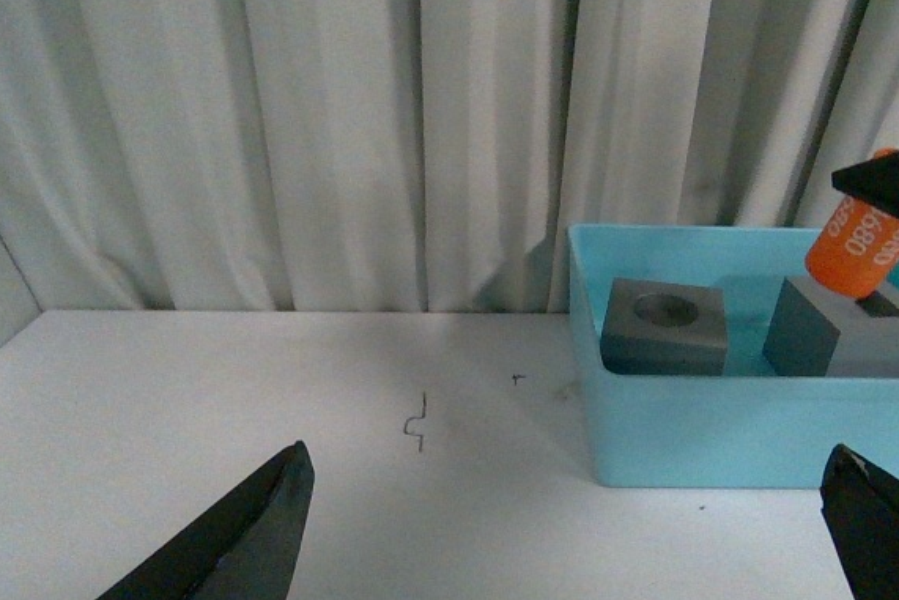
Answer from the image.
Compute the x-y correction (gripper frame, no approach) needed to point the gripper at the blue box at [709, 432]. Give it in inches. Move 5.1 in right and 7.8 in down.
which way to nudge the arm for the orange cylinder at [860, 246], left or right I'm going with right.
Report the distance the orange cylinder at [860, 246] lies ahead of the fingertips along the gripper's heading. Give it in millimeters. It's 236 mm.
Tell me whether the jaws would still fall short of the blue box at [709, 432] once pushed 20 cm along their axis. Yes
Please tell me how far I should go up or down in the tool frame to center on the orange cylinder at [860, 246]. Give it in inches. Move 2.6 in down.
